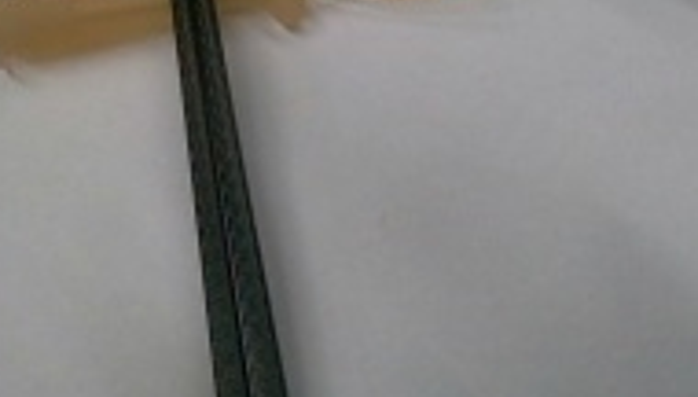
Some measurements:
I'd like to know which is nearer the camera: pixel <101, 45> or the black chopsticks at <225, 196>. The black chopsticks at <225, 196>
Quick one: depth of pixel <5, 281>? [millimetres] 157 millimetres
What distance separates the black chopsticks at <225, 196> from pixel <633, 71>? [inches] 3.7 inches
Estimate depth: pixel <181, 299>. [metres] 0.152 metres
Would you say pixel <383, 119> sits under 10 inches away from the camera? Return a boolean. True
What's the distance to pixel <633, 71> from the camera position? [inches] 7.1 inches
